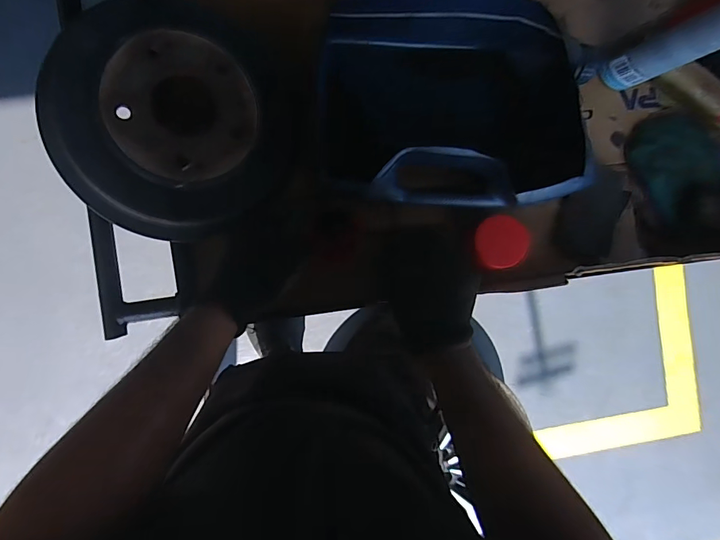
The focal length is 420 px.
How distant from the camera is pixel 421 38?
0.508 meters

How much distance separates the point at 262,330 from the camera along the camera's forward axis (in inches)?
49.59

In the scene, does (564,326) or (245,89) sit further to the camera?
(564,326)

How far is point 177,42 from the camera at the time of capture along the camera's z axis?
0.406 metres

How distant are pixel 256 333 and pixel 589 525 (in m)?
1.039

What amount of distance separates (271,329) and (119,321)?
76.5 cm

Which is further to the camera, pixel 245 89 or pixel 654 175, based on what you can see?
pixel 654 175

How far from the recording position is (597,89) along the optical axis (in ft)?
1.983

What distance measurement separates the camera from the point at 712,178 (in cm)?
59.9

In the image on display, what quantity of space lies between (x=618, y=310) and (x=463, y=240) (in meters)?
1.297

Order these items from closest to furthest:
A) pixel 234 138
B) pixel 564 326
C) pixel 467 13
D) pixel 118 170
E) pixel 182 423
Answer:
pixel 182 423, pixel 118 170, pixel 234 138, pixel 467 13, pixel 564 326

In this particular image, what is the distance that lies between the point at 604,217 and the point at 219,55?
0.513m

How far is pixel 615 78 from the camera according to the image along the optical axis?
0.577 m

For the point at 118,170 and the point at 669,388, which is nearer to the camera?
the point at 118,170

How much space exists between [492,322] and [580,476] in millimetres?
779

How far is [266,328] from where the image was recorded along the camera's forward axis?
124.7cm

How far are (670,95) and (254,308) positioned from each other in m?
0.613

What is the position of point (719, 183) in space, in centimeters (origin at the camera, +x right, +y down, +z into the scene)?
(46.8, -11.3, 60.0)

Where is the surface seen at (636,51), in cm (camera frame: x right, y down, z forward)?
(33.1, -26.5, 54.3)

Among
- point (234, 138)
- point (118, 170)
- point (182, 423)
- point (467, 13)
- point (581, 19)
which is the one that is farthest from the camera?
point (581, 19)

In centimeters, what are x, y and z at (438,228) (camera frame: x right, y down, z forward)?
(9.1, -5.0, 51.4)

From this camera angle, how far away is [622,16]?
25.08 inches

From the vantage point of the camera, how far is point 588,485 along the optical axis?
1.687m
